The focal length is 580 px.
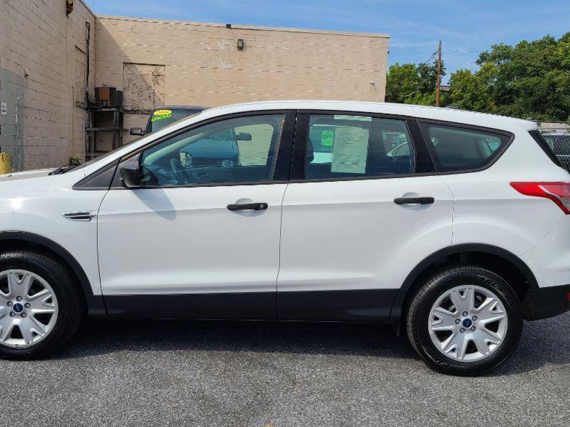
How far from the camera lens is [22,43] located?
13.3m

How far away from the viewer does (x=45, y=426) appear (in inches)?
119

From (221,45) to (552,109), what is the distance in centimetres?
4402

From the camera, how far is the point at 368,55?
2409 cm

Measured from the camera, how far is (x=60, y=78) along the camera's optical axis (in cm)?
1722

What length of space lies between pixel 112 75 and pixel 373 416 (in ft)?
69.6

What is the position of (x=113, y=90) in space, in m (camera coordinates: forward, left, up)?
(21.09, 6.29, 4.54)

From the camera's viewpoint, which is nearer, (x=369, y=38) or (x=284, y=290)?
(x=284, y=290)

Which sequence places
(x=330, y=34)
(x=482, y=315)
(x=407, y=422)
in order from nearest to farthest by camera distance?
(x=407, y=422), (x=482, y=315), (x=330, y=34)

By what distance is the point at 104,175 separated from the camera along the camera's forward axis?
12.5 ft

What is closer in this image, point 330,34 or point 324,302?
point 324,302

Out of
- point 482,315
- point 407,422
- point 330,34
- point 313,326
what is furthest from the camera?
point 330,34

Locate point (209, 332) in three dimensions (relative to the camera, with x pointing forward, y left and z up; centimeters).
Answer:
(451, 58, -92)

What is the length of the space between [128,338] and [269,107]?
6.53 ft

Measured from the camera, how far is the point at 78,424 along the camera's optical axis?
307 cm

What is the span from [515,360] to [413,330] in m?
0.92

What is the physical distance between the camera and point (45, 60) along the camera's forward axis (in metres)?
15.4

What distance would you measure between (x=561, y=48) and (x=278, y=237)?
67170 mm

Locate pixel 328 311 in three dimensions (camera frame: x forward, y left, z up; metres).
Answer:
(3.85, -0.28, -0.64)

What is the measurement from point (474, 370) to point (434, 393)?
0.40 m

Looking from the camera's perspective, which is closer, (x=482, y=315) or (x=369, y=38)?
(x=482, y=315)

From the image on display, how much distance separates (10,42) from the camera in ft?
40.9

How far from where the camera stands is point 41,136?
15097 millimetres
